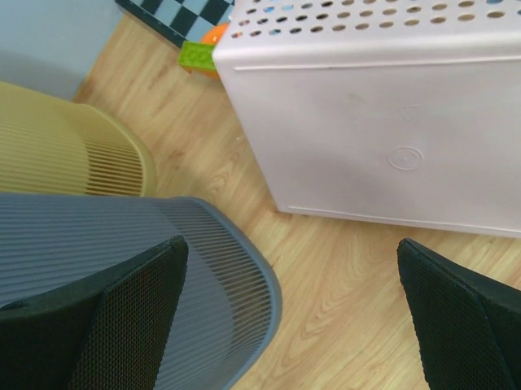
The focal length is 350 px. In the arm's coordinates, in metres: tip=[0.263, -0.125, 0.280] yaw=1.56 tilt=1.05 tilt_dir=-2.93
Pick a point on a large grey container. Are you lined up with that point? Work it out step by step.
Large grey container: at (26, 243)
Spot straight below the gripper: (376, 245)
Gap right in the image ≈ -0.187 m
Gap up in the image ≈ -0.004 m
Image right, in the arm's axes = (cos(yaw), sin(yaw)) = (cos(1.56), sin(1.56)) = (0.011, 1.000)
Image up, in the arm's axes = (-sin(yaw), cos(yaw)) = (-1.000, 0.011)
Move = gap right · image right + gap up · image up = -0.187 · (0.011, 1.000) + (-0.004) · (-1.000, 0.011) = (0.002, -0.187) m
New position = tip + move = (0.263, -0.125) + (0.002, -0.187) = (0.265, -0.312) m
Length of the move = √(0.002² + (-0.187)²) = 0.187 m
Lined up (within 0.02 m)? 0.187 ≥ 0.02, so no
